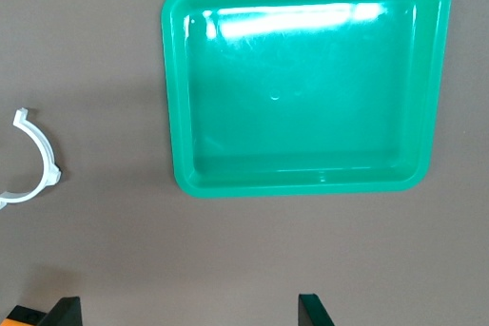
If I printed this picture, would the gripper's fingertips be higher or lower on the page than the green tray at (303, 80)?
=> lower
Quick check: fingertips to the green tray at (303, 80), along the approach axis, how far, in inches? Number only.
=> 13
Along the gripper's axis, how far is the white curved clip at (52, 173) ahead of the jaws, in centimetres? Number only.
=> 35
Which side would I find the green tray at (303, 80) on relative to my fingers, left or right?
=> right
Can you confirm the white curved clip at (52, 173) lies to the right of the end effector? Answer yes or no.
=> no
